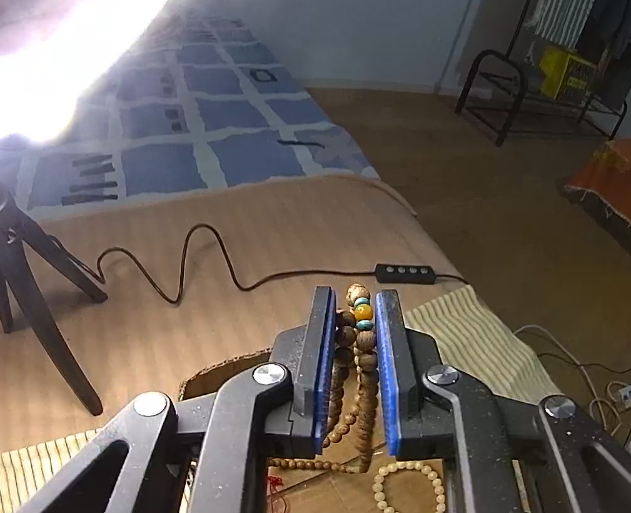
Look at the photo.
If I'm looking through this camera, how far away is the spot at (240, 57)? Roughly 896 millimeters from the viewpoint.
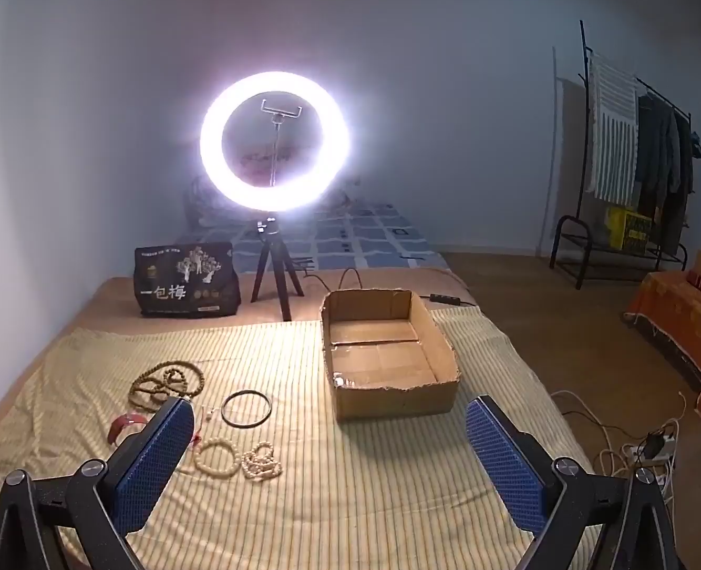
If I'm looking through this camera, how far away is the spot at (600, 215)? Roughly 1856 millimeters from the viewpoint.
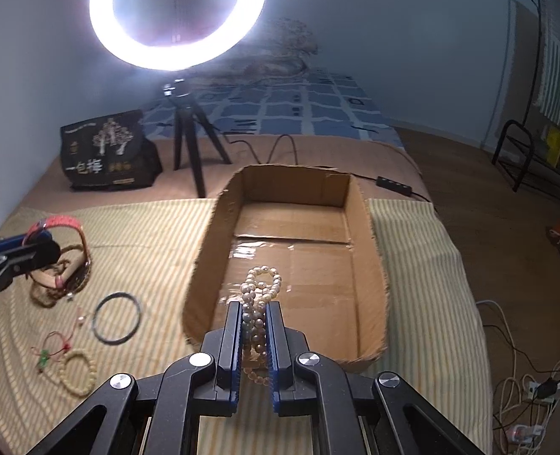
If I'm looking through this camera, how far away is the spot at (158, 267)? Roughly 310 millimeters from the viewpoint.
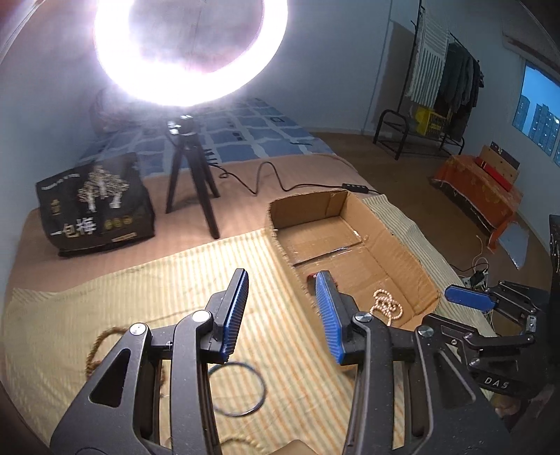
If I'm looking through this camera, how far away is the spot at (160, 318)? Roughly 231 millimeters from the viewpoint.
